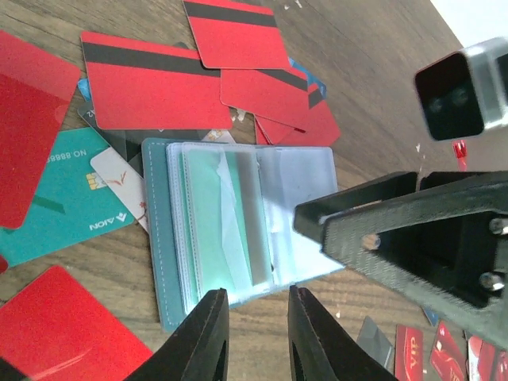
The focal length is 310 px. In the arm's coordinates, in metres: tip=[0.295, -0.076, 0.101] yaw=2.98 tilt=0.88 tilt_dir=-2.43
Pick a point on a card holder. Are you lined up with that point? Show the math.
Card holder: pixel (238, 226)
Going straight down, the gripper lands at: (157, 286)
Gap right in the image ≈ 0.047 m
Gap up in the image ≈ 0.034 m
Image right, in the arm's axes = (cos(yaw), sin(yaw)) = (cos(2.98), sin(2.98)) = (-0.987, 0.161)
Image up, in the arm's axes = (-sin(yaw), cos(yaw)) = (-0.161, -0.987)
Move = gap right × image right + gap up × image up = 0.047 × (-0.987, 0.161) + 0.034 × (-0.161, -0.987) = (-0.052, -0.026) m
Target = tip + move = (0.295, -0.076) + (-0.052, -0.026) = (0.243, -0.102) m
Distance to move = √((-0.052)² + (-0.026)²) = 0.058 m
Lined up (within 0.02 m)? 0.058 ≥ 0.02, so no
